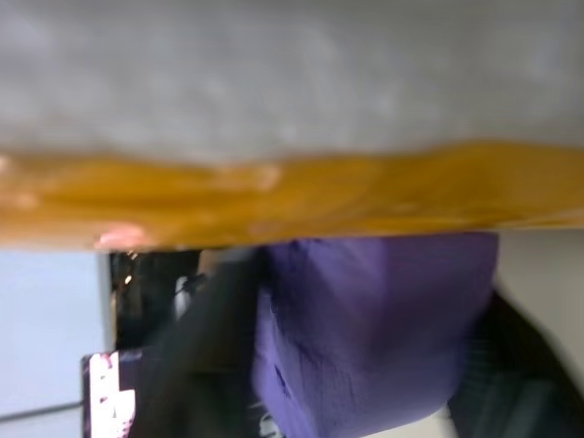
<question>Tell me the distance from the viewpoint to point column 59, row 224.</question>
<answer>About 2.8 inches</answer>
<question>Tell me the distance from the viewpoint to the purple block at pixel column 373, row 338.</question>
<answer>About 2.7 inches</answer>
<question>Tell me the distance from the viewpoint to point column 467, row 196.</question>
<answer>About 2.8 inches</answer>
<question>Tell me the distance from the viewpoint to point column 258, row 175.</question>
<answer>About 2.5 inches</answer>
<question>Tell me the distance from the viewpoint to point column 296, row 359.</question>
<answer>About 3.1 inches</answer>
